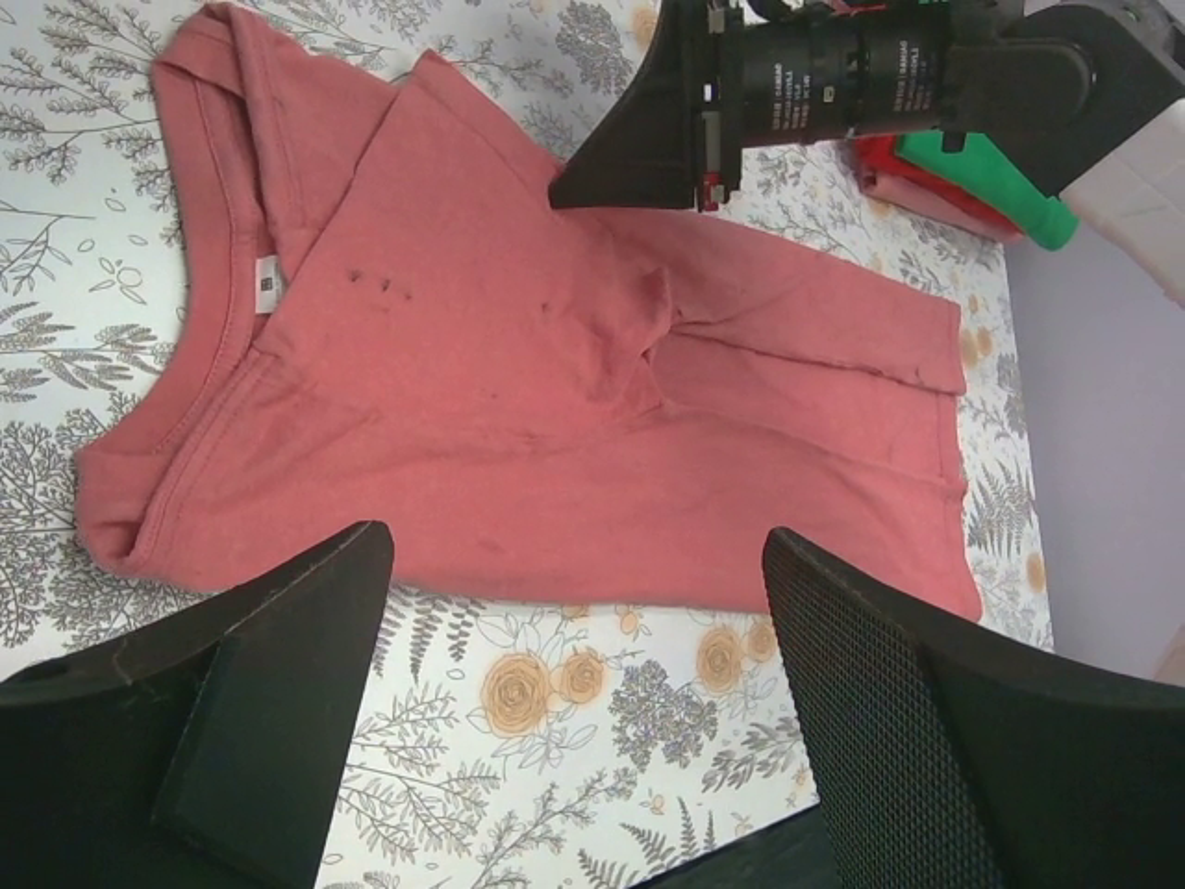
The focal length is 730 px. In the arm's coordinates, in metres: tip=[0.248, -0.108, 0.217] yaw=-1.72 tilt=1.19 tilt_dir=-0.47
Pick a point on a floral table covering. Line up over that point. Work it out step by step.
Floral table covering: at (548, 749)
Where the gripper would land: (286, 566)
Gap right in the picture ≈ 0.137 m
Gap up in the picture ≈ -0.089 m
Picture right, in the arm's axes = (cos(yaw), sin(yaw)) = (cos(-1.72), sin(-1.72)) = (-0.149, -0.989)
Picture up, in the arm's axes = (-sin(yaw), cos(yaw)) = (0.989, -0.149)
Move = gap right * picture right + gap up * picture up = 0.137 * (-0.149, -0.989) + (-0.089) * (0.989, -0.149) = (-0.108, -0.122) m
New position = tip + move = (0.248, -0.108) + (-0.108, -0.122) = (0.140, -0.230) m
Distance to move = sqrt((-0.108)^2 + (-0.122)^2) = 0.163 m
Lined up before moving (within 0.02 m)? 0.163 >= 0.02, so no
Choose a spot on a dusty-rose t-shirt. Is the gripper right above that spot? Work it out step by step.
Dusty-rose t-shirt: at (582, 406)
Where the gripper would land: (286, 566)
Gap right in the picture ≈ 0.150 m
Gap up in the picture ≈ 0.092 m
Picture right, in the arm's axes = (cos(yaw), sin(yaw)) = (cos(-1.72), sin(-1.72)) = (-0.149, -0.989)
Picture up, in the arm's axes = (-sin(yaw), cos(yaw)) = (0.989, -0.149)
Move = gap right * picture right + gap up * picture up = 0.150 * (-0.149, -0.989) + 0.092 * (0.989, -0.149) = (0.069, -0.162) m
New position = tip + move = (0.248, -0.108) + (0.069, -0.162) = (0.317, -0.270) m
Distance to move = sqrt(0.069^2 + (-0.162)^2) = 0.176 m
Lined up (within 0.02 m)? 0.176 >= 0.02, so no
